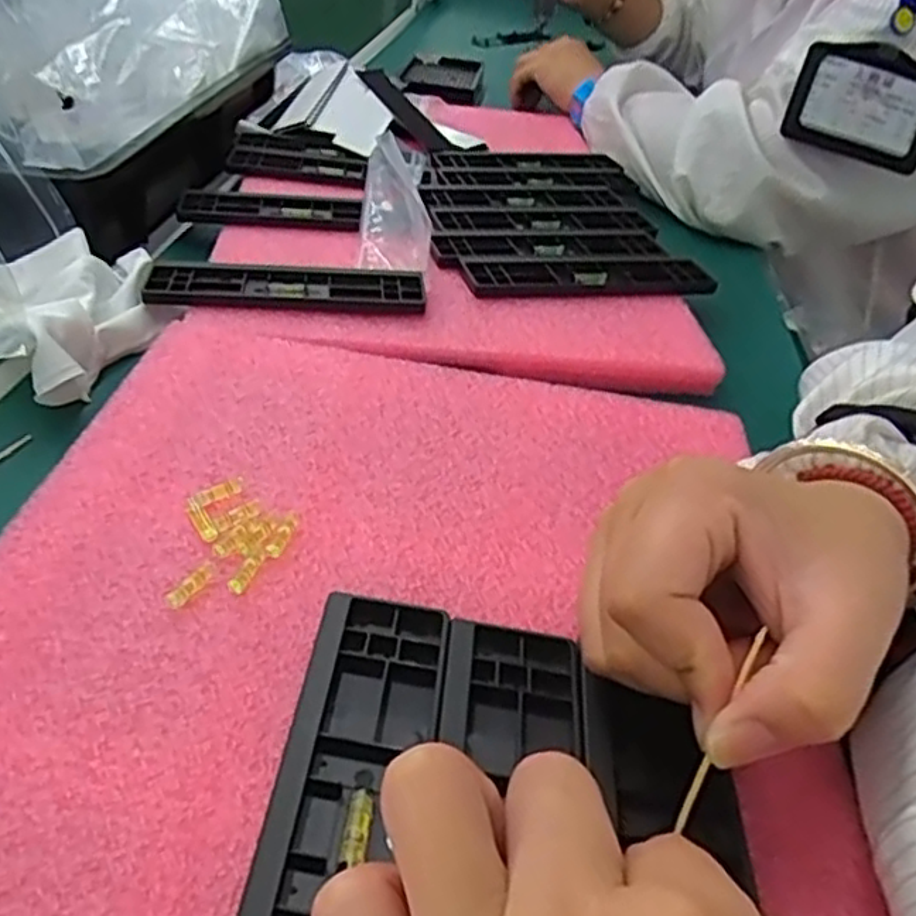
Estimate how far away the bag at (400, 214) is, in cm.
56.1
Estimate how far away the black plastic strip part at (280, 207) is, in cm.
57.6
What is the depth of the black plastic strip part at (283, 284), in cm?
47.6
